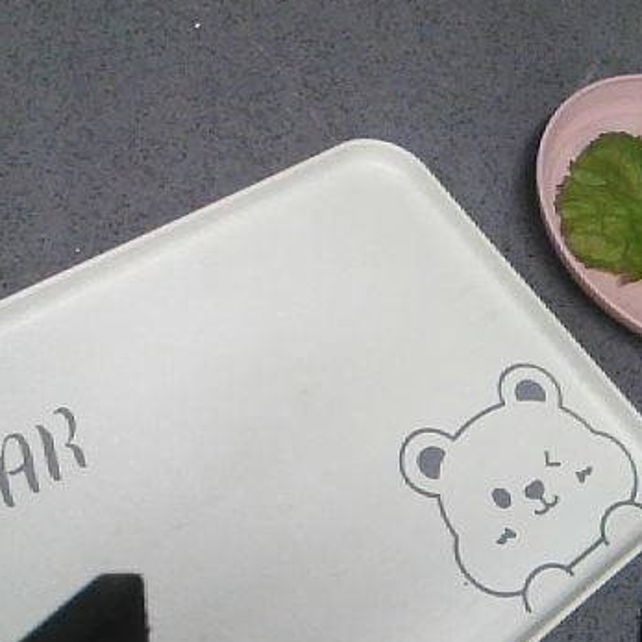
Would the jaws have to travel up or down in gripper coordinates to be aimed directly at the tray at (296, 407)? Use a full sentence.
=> For pointing at the tray at (296, 407), the required vertical shift in the gripper frame is down.
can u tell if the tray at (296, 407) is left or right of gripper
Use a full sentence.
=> In the photo, the tray at (296, 407) is found to the left of the gripper.
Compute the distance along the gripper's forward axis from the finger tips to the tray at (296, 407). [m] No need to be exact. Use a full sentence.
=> The approach-axis offset between the TCP and the tray at (296, 407) is 0.31 m.
